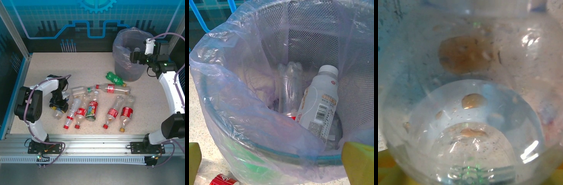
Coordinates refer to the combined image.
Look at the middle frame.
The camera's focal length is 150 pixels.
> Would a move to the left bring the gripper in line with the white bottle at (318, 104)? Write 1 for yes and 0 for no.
0
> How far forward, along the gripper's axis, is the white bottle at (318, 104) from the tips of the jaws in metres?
0.177 m
